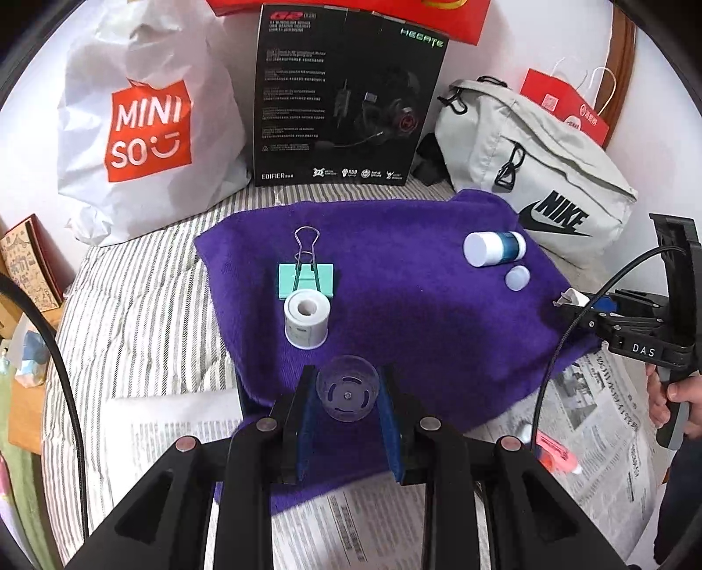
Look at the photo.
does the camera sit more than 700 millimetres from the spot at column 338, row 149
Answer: Nope.
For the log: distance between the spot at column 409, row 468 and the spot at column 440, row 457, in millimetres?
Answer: About 9 millimetres.
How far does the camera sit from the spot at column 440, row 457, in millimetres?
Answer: About 60 millimetres.
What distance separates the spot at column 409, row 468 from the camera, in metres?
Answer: About 0.062 metres.
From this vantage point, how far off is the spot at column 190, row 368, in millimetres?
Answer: About 162 millimetres.
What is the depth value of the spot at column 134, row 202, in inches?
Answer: About 7.3 inches.
